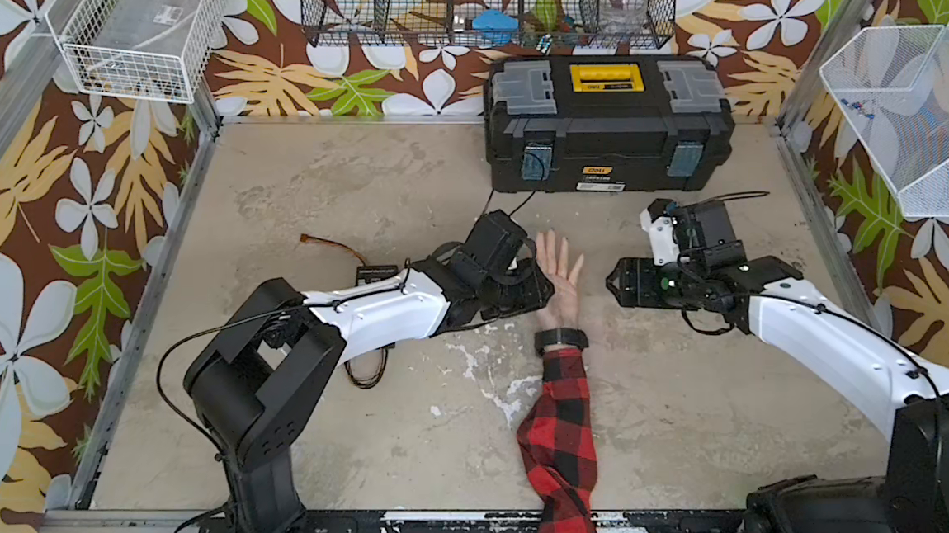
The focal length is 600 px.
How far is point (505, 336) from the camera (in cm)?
94.2
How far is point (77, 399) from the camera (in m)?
0.848
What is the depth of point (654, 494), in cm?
80.5
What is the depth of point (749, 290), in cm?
61.1
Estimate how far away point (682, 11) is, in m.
1.076
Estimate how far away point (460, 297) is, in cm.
66.8
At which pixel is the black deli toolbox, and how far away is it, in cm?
(554, 124), 98.7 cm
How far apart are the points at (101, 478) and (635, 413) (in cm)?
74.0
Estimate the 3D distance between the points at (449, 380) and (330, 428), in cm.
18.2
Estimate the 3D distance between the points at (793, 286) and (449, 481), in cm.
50.4
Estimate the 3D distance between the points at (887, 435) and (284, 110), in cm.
111.7
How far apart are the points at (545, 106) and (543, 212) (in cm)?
19.7
